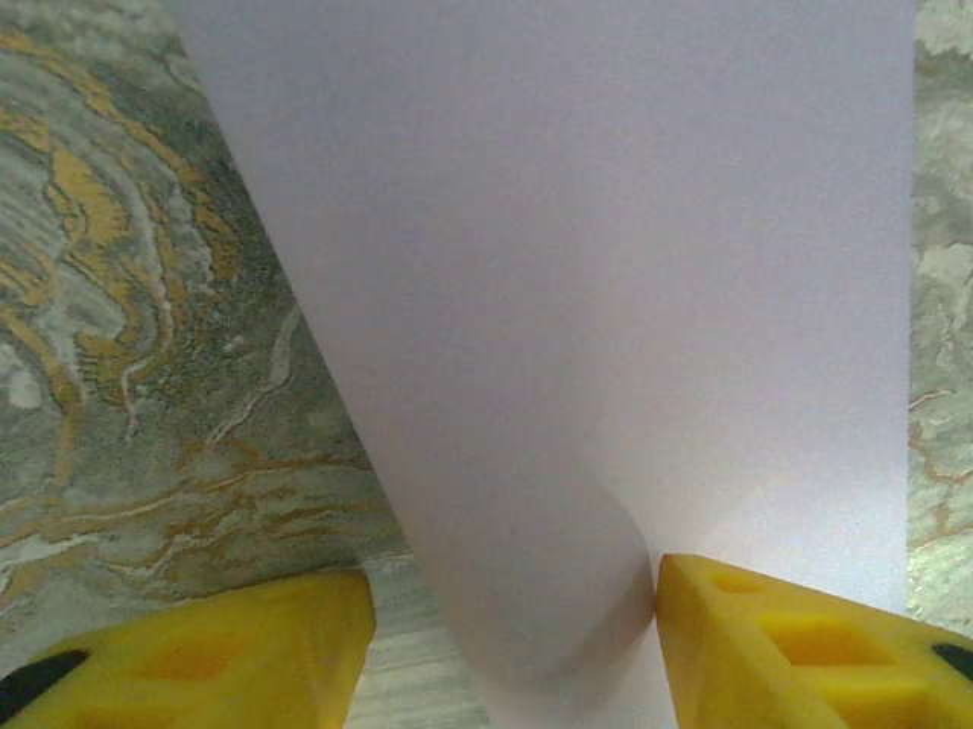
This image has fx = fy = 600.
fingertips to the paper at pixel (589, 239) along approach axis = 10 mm
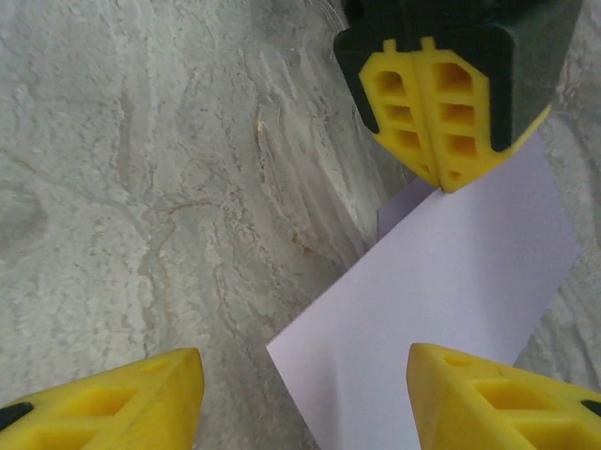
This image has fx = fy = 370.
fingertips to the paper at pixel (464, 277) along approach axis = 52 mm
